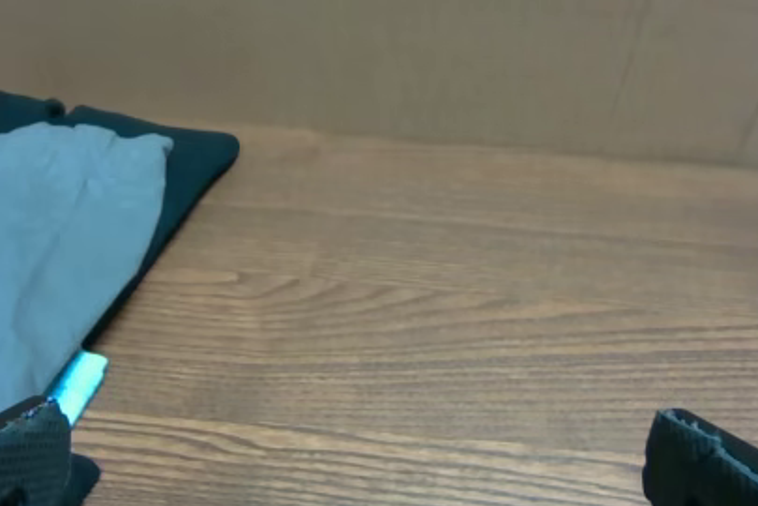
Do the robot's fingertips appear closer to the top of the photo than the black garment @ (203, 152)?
no
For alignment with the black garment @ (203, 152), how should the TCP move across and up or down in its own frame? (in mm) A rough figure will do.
132 mm to the left, then 101 mm down
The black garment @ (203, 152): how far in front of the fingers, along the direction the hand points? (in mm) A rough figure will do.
403 mm
